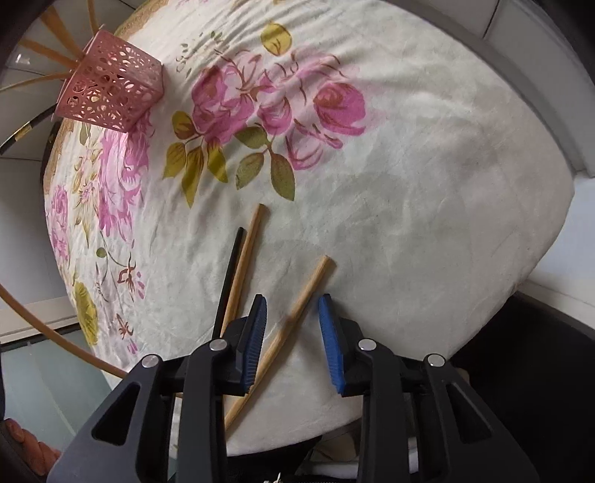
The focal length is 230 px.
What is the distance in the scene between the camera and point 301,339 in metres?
0.130

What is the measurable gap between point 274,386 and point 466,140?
0.647 ft

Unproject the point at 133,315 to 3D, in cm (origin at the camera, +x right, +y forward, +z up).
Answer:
(-16.4, 18.5, -7.1)

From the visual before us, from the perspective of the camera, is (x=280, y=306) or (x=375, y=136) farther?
(x=280, y=306)

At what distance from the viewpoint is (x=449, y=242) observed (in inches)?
3.97

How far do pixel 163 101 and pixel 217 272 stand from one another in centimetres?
17.2

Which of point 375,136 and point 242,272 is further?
point 242,272

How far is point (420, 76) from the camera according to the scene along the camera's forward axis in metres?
0.095

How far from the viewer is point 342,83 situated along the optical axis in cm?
11.2

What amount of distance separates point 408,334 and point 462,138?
0.379 feet

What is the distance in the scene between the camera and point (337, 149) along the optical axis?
0.385 feet

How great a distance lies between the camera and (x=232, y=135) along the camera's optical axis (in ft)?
0.451

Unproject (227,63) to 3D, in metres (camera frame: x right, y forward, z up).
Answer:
(-0.054, 0.137, 0.148)

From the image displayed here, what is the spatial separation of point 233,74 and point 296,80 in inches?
2.19

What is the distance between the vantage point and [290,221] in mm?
128

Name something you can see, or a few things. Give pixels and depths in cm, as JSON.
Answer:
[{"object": "loose wooden chopstick", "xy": [297, 315], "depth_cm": 12.9}, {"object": "black chopstick", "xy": [230, 275], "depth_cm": 14.1}]

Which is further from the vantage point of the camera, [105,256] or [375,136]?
[105,256]

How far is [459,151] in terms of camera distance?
0.094 metres
